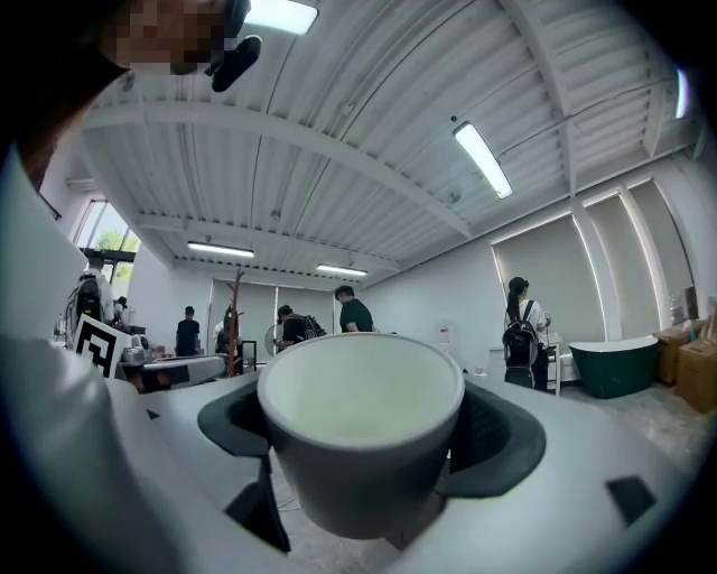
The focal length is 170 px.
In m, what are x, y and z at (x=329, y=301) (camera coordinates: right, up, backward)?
(-1.066, -0.465, -5.634)

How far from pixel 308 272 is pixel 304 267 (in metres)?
0.466

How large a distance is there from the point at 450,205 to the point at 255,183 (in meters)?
2.979

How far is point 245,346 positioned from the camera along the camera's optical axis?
11.862 ft

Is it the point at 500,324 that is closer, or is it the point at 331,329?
the point at 500,324

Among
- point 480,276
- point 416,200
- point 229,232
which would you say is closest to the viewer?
point 416,200

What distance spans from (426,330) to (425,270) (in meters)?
1.511

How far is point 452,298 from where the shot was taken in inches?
139.45

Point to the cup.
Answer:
[361,426]

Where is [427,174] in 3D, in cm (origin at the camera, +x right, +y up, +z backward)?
(86.8, 149.1, -191.3)

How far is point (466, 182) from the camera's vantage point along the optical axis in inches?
63.66

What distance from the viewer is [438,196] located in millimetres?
2200

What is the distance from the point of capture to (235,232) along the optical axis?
260.3 centimetres

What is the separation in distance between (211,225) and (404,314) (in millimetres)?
4912

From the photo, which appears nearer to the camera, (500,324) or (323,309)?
(500,324)

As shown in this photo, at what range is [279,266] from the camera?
14.698 feet

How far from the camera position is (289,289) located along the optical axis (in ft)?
16.618

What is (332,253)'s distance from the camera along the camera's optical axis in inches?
143.03
